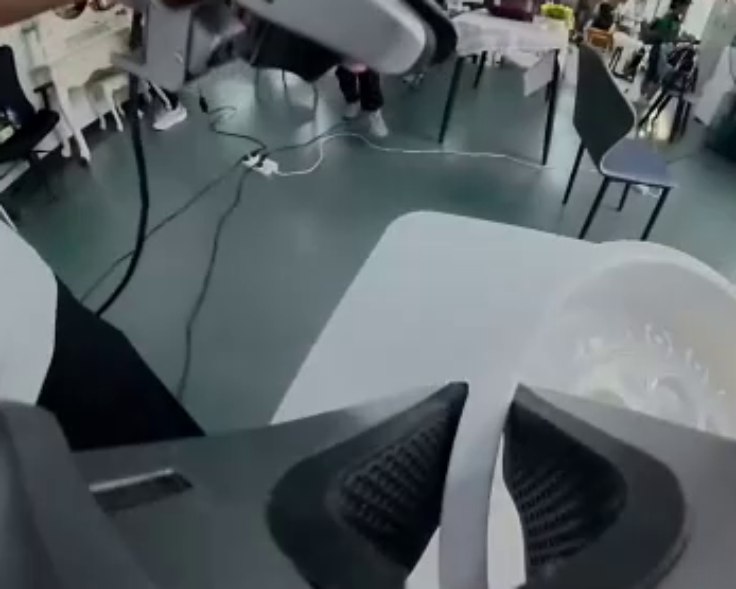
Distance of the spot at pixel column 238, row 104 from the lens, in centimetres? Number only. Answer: 242
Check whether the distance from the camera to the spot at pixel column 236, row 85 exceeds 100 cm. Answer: yes
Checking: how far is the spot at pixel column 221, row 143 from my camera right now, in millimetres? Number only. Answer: 2063
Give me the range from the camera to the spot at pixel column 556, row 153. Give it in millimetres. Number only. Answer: 1650
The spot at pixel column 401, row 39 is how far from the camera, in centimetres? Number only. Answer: 9
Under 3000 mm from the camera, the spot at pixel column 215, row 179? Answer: yes
